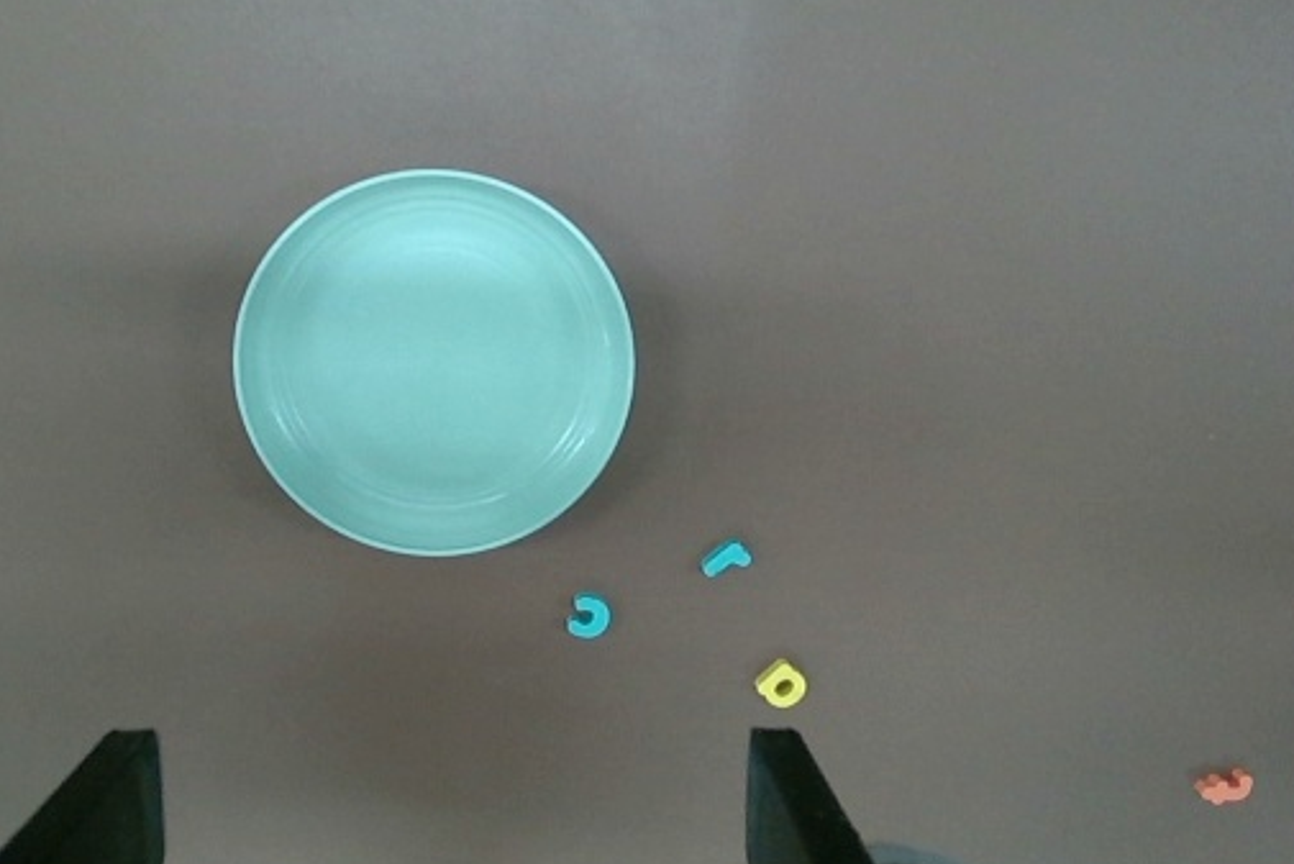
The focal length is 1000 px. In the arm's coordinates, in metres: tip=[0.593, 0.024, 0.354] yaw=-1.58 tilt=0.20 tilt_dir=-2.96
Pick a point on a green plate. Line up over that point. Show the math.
Green plate: pixel (436, 332)
Going straight down, the gripper lands at: (471, 303)
Error right in the image ≈ -0.018 m
Error up in the image ≈ -0.015 m
Image right, in the arm's axes = (cos(yaw), sin(yaw)) = (cos(-1.58), sin(-1.58)) = (-0.009, -1.000)
Image up, in the arm's axes = (-sin(yaw), cos(yaw)) = (1.000, -0.009)
Move = error right × image right + error up × image up = -0.018 × (-0.009, -1.000) + (-0.015) × (1.000, -0.009) = (-0.015, 0.018) m
New position = tip + move = (0.593, 0.024) + (-0.015, 0.018) = (0.578, 0.042) m
Distance to move = √((-0.015)² + 0.018²) = 0.023 m
Lined up already (within 0.02 m)? 0.023 ≥ 0.02, so no
